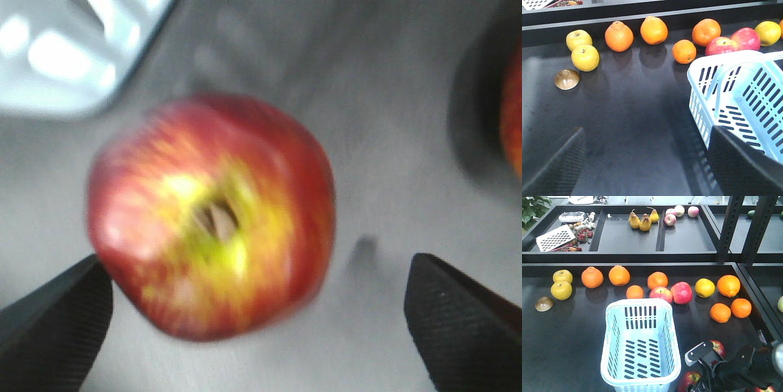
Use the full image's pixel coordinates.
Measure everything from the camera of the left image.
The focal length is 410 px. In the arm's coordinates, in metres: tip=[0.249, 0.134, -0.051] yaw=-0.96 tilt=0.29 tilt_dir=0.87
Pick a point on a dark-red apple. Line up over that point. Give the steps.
Dark-red apple: pixel (212, 216)
Where the gripper would land: (258, 285)
Offset right in the picture ≈ -0.010 m
Offset up in the picture ≈ 0.024 m
Picture right, in the arm's axes = (cos(yaw), sin(yaw)) = (cos(-0.96), sin(-0.96)) = (0.574, -0.819)
Picture up, in the arm's axes = (-sin(yaw), cos(yaw)) = (0.819, 0.574)
Move = offset right × picture right + offset up × picture up = -0.010 × (0.574, -0.819) + 0.024 × (0.819, 0.574) = (0.014, 0.022) m
New position = tip + move = (0.249, 0.134) + (0.014, 0.022) = (0.263, 0.156) m
Length of the move = √(0.014² + 0.022²) = 0.026 m
Lined up already (within 0.02 m)? 0.026 ≥ 0.02, so no
